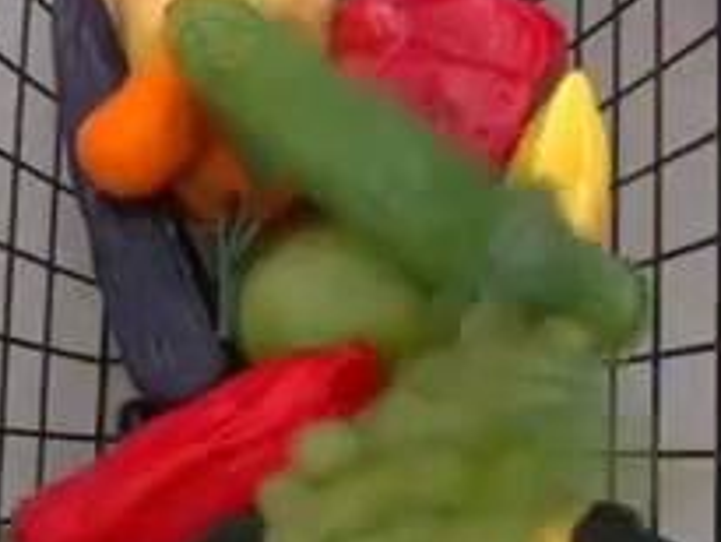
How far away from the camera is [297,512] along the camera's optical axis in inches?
12.67

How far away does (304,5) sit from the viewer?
1.256ft

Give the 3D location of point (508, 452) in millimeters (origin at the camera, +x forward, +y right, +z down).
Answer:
(313, 40, 50)

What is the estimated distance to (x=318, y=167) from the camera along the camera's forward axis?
0.328 m

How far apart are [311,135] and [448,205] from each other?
0.044 m

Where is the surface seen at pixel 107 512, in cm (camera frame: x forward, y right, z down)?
(34.7, -7.9, 7.5)

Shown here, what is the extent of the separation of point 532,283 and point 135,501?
0.453 ft

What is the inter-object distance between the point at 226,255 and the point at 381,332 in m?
0.057

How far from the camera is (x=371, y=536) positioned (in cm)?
31.4

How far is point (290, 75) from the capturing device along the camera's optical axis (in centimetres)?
32.9

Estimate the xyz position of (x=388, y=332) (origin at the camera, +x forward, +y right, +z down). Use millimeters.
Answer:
(352, 8, 19)

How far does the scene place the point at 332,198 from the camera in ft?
1.087

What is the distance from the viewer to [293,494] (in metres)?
0.326

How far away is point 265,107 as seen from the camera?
329 millimetres

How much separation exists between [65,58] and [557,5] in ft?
0.629

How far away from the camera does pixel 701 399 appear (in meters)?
0.429

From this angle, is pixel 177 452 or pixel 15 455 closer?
pixel 177 452

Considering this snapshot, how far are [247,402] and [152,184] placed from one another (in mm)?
76

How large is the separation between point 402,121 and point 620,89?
141 millimetres
